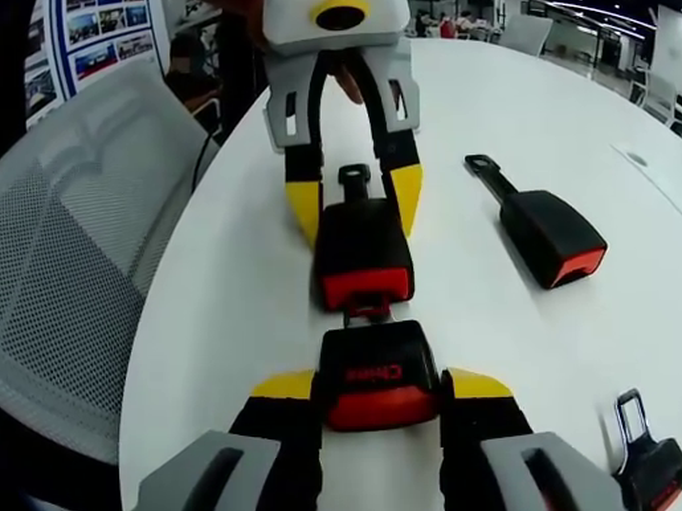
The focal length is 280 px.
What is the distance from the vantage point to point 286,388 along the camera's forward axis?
0.091m

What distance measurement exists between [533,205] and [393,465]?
6.63 inches

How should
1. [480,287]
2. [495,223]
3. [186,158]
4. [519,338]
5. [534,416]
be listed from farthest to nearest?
[186,158], [495,223], [480,287], [519,338], [534,416]

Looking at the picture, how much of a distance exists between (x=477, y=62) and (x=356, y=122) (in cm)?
62.3

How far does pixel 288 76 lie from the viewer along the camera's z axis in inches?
5.77

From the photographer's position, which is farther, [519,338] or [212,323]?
[212,323]

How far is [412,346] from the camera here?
11.2 centimetres

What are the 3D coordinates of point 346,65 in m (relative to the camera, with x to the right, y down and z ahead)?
(0.001, -0.130, 0.161)

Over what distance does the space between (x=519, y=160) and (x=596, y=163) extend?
12.8cm

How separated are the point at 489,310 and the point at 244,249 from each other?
16.9 centimetres

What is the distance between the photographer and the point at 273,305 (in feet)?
0.534

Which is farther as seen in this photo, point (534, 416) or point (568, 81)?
point (568, 81)

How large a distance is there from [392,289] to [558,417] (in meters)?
0.111

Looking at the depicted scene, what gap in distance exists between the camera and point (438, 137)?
28.2 centimetres

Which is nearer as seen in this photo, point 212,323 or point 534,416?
point 534,416

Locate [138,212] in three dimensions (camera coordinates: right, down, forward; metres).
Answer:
(-0.269, -0.054, 0.295)

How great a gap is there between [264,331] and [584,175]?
1.097 ft

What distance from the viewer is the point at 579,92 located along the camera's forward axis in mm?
438

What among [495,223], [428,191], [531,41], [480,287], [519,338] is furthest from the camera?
[531,41]

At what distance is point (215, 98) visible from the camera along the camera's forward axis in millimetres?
1427

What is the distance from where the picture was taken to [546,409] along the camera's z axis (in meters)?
0.092

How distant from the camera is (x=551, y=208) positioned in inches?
5.57

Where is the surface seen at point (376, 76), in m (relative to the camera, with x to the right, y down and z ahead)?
(0.020, -0.112, 0.148)
